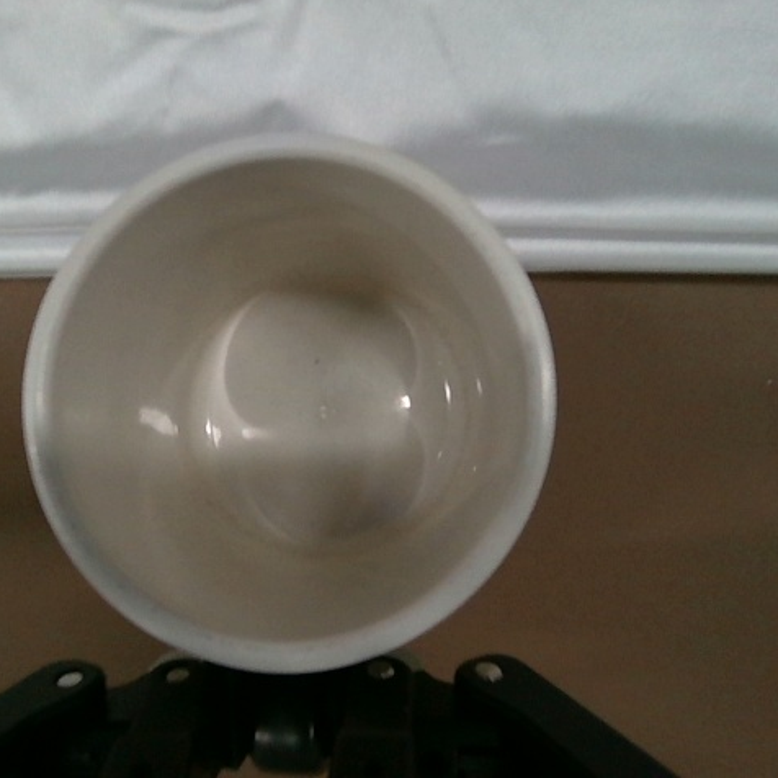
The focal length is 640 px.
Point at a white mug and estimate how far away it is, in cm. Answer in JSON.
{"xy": [291, 370], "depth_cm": 18.8}
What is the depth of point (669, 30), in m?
0.231
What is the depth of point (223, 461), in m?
0.184
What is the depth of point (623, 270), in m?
0.237
